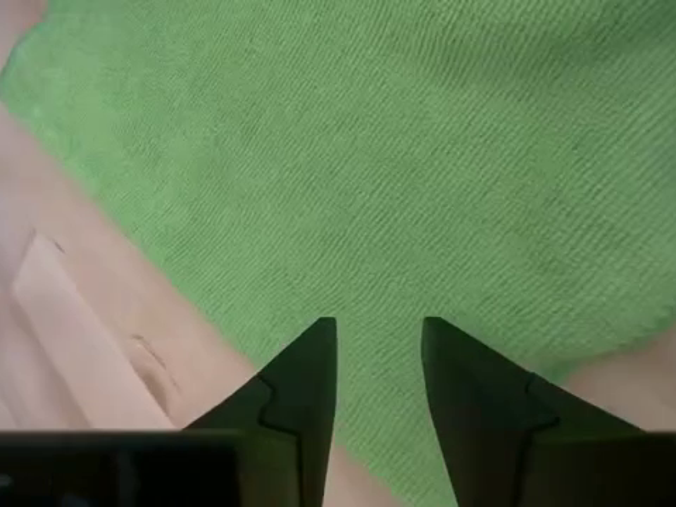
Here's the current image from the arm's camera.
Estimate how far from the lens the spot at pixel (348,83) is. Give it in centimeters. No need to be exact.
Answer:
Approximately 16 centimetres
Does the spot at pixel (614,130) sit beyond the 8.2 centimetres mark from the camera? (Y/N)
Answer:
Y
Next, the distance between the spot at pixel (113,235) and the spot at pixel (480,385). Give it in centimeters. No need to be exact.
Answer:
Approximately 20 centimetres
